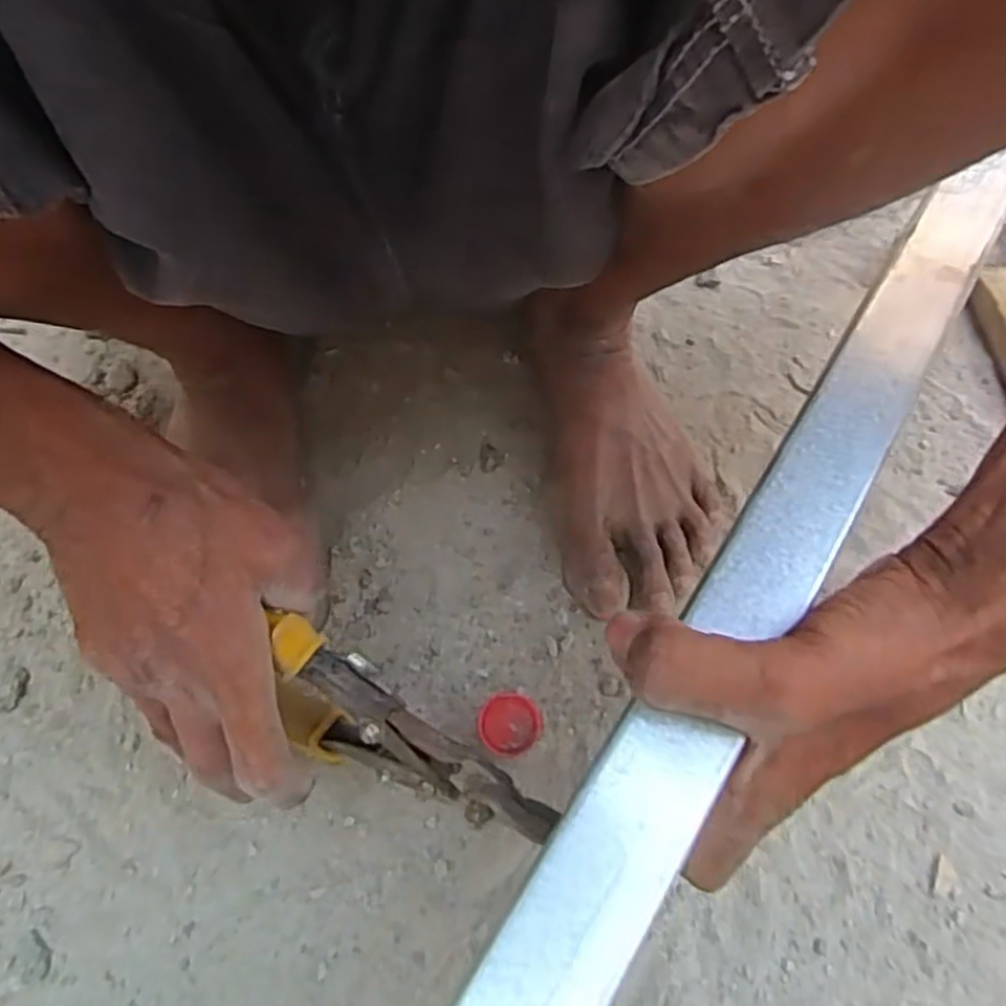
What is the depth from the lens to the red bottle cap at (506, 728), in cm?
39.5
